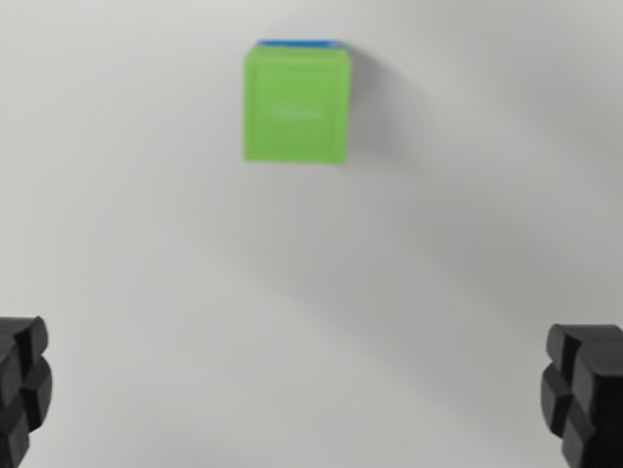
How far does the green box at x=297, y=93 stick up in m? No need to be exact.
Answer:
0.11
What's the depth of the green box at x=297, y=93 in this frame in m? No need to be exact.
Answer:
0.32
